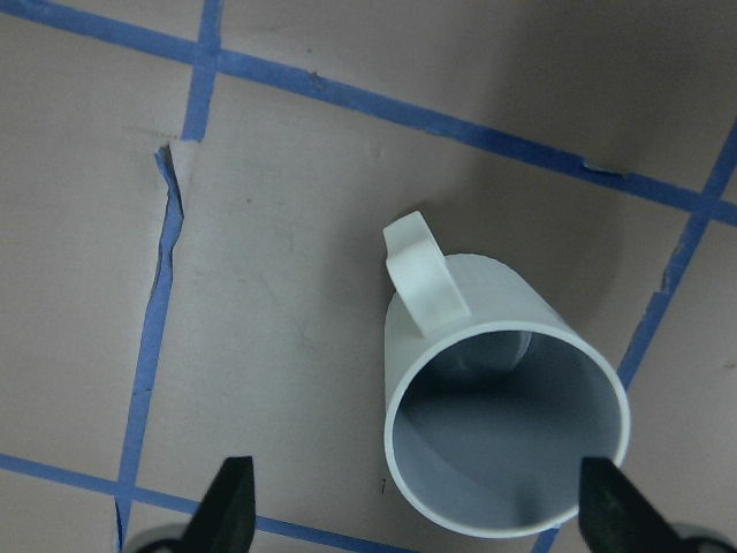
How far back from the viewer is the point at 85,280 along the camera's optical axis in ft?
0.842

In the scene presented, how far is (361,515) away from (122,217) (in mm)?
204

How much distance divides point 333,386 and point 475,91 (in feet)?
0.518

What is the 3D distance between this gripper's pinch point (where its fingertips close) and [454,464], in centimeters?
6.9

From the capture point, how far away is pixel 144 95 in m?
0.230

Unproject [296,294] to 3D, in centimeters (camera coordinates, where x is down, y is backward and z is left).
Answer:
(0.9, -25.9, 3.7)

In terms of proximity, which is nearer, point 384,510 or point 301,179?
point 301,179

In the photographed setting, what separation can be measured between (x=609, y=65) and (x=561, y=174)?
4.9 cm

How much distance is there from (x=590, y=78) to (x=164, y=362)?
0.241m

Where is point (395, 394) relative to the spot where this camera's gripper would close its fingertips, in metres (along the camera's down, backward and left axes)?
(-0.021, -0.006, 0.005)

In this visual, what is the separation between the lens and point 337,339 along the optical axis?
267 millimetres

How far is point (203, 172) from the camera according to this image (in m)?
0.240

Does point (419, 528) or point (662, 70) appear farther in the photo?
point (419, 528)

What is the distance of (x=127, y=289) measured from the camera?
258mm

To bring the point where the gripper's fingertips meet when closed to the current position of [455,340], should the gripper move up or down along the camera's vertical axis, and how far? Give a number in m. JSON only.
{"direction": "up", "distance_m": 0.038}

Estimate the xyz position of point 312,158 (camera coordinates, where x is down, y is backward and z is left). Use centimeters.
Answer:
(-5.2, -23.9, 2.7)

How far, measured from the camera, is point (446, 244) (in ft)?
0.824

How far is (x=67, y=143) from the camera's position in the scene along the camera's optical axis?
23.6 centimetres

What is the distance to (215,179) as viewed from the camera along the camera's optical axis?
24.1 cm

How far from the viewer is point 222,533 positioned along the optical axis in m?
0.116

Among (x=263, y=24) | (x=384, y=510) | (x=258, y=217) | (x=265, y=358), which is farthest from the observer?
(x=384, y=510)

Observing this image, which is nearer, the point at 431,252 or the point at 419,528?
the point at 431,252

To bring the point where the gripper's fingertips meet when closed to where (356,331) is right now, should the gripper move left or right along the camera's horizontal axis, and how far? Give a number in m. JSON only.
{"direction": "left", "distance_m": 0.020}

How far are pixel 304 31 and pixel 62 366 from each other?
0.668 ft

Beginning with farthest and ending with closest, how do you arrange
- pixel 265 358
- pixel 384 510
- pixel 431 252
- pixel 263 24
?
pixel 384 510 > pixel 265 358 > pixel 263 24 > pixel 431 252

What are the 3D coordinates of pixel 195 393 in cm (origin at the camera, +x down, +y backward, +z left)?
(6.1, -27.7, 9.3)

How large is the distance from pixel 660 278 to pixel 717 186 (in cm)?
4.8
